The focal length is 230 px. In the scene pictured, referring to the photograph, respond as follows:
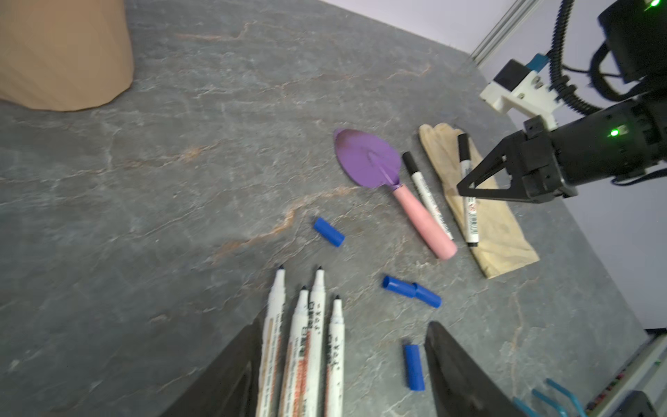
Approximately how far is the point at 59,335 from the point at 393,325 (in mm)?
254

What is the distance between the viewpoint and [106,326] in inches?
6.30

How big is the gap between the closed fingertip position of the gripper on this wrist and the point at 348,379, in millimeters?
141

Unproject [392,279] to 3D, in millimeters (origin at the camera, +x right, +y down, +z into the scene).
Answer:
(57, 72, 245)

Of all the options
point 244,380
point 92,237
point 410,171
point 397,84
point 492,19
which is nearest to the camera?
point 244,380

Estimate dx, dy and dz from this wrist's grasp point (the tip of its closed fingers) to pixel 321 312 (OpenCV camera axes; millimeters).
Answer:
(-14, 37, 111)

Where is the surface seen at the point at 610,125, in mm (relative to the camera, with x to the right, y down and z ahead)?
(223, -61, 192)

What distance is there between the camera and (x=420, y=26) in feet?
1.910

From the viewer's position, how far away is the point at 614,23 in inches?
7.03

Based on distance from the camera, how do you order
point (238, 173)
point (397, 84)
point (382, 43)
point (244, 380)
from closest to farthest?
point (244, 380)
point (238, 173)
point (397, 84)
point (382, 43)

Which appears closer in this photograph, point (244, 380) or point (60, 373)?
point (244, 380)

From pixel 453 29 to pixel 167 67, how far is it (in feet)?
2.211

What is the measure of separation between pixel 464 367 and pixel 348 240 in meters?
0.192

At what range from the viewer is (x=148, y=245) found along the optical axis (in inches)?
7.43

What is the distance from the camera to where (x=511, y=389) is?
260 mm

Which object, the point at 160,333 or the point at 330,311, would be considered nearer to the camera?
the point at 160,333

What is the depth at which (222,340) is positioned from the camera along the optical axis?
0.594 ft

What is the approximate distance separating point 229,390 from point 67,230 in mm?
200

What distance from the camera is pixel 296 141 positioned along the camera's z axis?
292 mm

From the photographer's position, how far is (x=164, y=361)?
164 millimetres

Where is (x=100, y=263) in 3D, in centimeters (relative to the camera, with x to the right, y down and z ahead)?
(-17.5, 4.0, 17.3)

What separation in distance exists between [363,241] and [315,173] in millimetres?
94

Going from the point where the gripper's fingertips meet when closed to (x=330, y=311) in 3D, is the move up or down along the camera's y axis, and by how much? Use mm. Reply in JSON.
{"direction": "down", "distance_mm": 42}

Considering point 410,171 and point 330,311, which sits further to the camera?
point 410,171

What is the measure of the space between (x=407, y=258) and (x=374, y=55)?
375 mm

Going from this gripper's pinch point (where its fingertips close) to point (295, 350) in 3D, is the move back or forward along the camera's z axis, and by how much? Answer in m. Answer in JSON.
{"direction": "forward", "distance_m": 0.092}

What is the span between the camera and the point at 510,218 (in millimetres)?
387
